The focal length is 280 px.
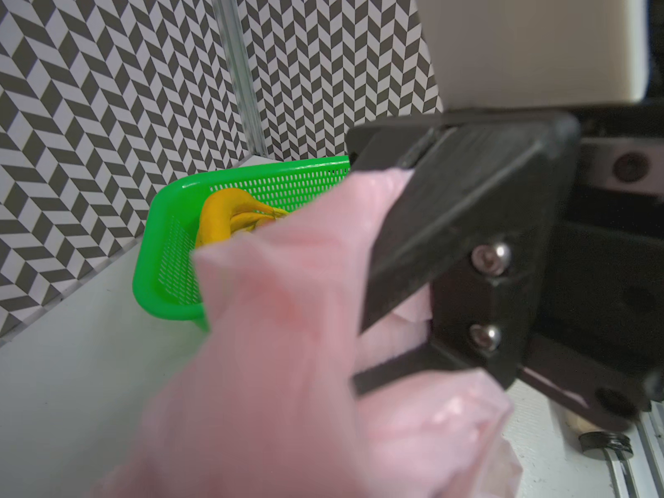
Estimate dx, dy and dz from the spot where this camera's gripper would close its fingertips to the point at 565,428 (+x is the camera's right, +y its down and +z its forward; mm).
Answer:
(248, 129, 176)

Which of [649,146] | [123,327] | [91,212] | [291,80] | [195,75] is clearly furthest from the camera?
[291,80]

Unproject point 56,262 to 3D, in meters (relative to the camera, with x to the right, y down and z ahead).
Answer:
(-0.386, 0.023, 0.463)

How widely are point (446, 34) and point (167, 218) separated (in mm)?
416

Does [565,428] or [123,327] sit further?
[123,327]

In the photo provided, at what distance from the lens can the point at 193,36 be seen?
1.929ft

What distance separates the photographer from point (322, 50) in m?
0.60

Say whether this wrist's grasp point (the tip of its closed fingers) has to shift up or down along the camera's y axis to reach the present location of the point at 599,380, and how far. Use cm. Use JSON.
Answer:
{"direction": "up", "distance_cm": 2.8}

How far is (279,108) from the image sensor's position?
70.9 centimetres

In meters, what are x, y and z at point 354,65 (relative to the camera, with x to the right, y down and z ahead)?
(0.053, -0.340, 0.588)

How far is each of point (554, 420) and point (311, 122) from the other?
68.7 cm

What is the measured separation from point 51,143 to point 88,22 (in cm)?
15.8

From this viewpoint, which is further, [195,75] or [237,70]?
[237,70]

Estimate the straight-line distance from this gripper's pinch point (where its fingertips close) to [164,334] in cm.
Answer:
38.0

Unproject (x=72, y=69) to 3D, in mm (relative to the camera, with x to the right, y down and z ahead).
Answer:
(-334, -217, 448)

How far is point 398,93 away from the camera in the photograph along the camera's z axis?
58.0 centimetres

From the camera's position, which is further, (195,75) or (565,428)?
(195,75)

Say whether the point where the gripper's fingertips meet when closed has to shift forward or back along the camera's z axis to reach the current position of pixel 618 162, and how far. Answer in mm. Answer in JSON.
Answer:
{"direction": "back", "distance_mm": 34}

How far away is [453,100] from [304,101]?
65.3 centimetres

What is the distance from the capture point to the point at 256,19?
619 millimetres

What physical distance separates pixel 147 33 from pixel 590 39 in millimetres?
635

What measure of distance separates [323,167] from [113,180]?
33.6 centimetres

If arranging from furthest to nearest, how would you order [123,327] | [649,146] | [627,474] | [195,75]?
[195,75] > [123,327] > [627,474] > [649,146]

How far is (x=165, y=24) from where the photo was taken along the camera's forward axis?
1.778ft

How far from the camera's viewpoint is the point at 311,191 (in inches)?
20.25

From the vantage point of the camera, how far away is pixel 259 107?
2.398 feet

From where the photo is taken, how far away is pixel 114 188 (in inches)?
20.31
